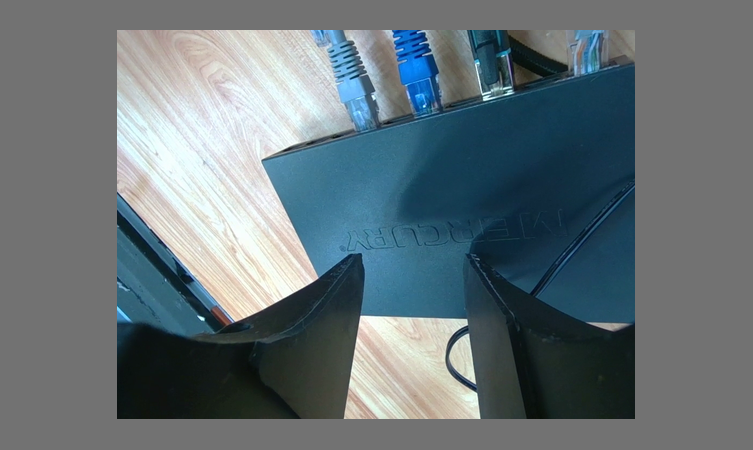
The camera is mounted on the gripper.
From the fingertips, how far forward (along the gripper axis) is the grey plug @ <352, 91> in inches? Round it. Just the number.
2
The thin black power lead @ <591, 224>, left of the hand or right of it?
right
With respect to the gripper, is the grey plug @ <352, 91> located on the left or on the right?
left
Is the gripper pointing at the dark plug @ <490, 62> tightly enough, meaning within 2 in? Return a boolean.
False
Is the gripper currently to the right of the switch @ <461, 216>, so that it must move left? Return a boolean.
False
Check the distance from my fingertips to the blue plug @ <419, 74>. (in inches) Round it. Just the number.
3
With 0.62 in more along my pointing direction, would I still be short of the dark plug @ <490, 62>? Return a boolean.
True
